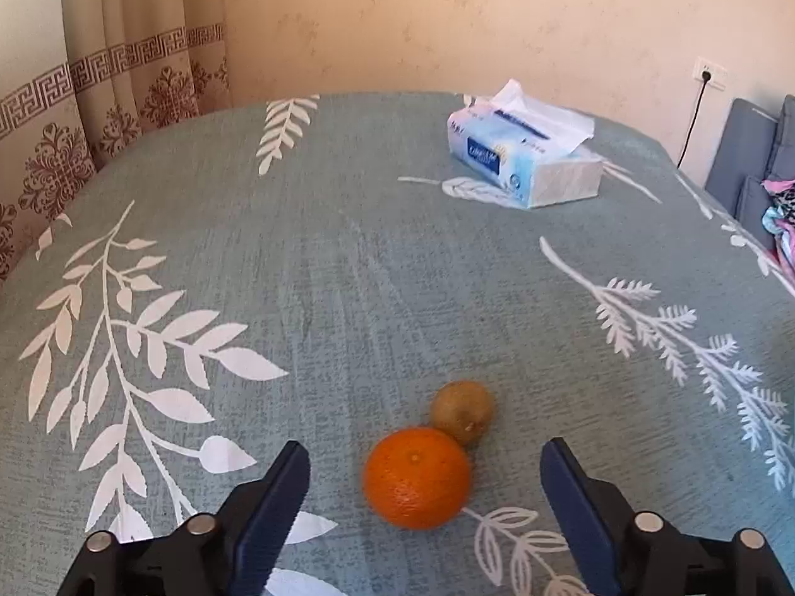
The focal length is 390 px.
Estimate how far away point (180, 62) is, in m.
0.442
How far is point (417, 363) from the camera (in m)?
0.192
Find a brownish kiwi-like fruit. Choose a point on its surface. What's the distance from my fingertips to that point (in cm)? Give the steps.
Where the fingertips would meet: at (423, 444), depth ≈ 13.1 cm
Brownish kiwi-like fruit: at (461, 409), depth ≈ 15.4 cm
Ahead = object depth − fingertip depth = 15.4 − 13.1 = 2.3 cm
Right of the fingertips ≈ 1.5 cm
Down from the fingertips ≈ -0.8 cm
Straight-line distance = √(ahead² + right² + down²) = √(2.3² + 1.5² + (-0.8)²) = 2.9 cm
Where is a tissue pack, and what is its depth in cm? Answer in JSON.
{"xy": [521, 144], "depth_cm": 27.5}
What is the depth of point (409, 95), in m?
0.402
